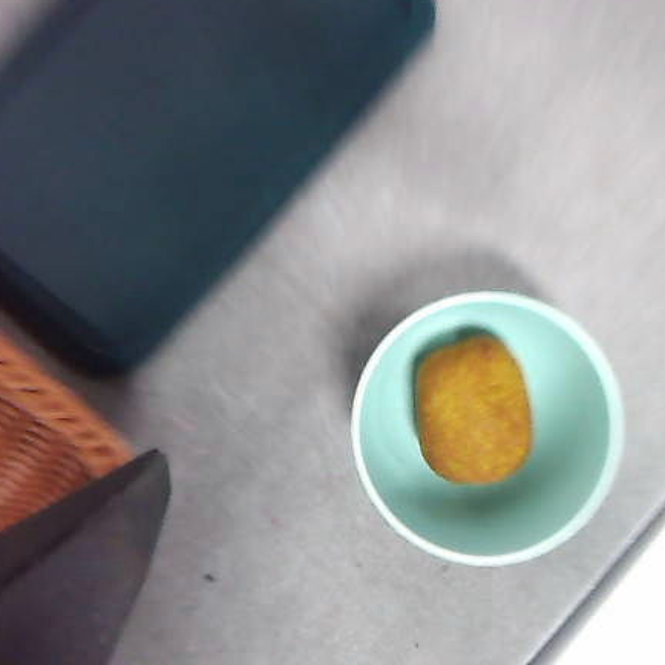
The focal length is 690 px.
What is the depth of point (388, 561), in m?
0.365
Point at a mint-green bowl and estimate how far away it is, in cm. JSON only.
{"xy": [504, 523], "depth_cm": 33.0}
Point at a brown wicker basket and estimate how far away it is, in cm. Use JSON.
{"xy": [14, 443], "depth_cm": 35.6}
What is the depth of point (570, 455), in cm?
33.2
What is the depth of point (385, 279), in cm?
37.0
